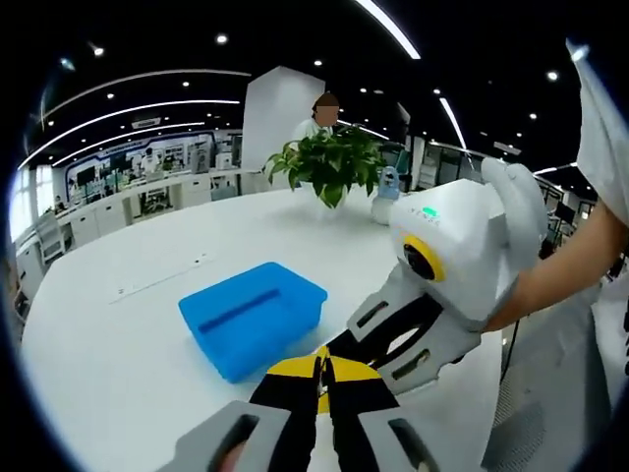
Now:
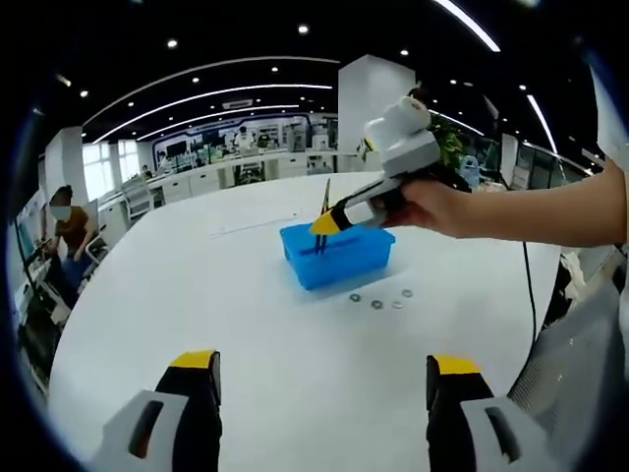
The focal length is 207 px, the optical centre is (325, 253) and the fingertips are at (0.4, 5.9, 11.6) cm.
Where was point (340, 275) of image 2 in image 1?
[266, 354]
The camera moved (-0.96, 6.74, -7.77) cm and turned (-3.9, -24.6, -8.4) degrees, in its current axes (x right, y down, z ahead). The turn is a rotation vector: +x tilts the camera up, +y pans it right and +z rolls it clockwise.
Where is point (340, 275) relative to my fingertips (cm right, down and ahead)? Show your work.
Same point in image 1: (266, 354)
Lens distortion: too large to triangulate
Depth by eye ≈ 31.4 cm
Right of the camera ≈ 2.4 cm
Down from the camera ≈ 3.5 cm
Offset = (right, down, depth) − fingertips = (2.4, 3.5, 31.4) − (0.4, 5.9, 11.6) = (2.0, -2.4, 19.8) cm
Between the fingers? no
